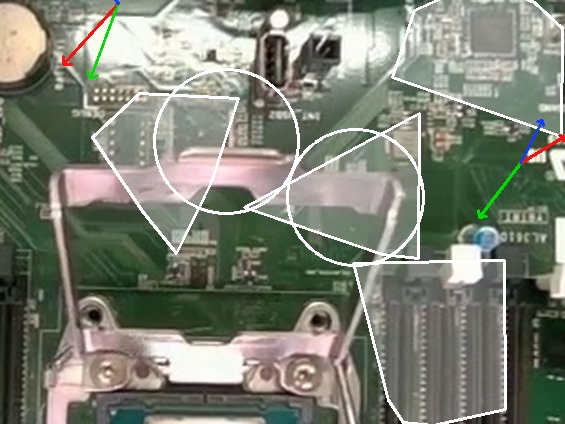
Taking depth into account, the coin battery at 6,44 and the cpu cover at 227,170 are 6cm apart.
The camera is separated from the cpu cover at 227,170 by 18cm.
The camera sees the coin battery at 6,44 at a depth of 17cm.
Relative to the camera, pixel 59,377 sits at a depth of 17cm.
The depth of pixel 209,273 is 18cm.
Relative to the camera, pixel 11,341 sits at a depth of 16cm.
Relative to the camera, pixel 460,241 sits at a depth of 19cm.
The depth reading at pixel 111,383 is 16cm.
